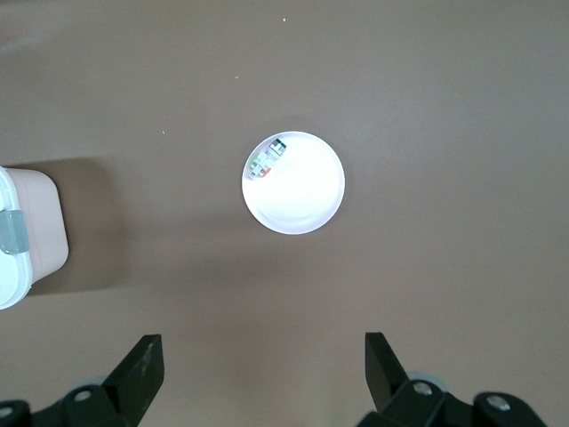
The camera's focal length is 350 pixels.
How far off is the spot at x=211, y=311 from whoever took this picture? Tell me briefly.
68cm or so.
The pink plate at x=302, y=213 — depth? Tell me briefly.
Around 64cm.
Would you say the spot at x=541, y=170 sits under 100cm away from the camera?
Yes
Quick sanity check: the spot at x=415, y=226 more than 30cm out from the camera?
Yes
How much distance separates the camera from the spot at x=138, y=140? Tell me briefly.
Its depth is about 64cm.
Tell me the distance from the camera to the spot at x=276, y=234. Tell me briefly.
Its depth is about 65cm.
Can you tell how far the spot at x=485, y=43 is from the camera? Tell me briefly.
Its depth is about 59cm.
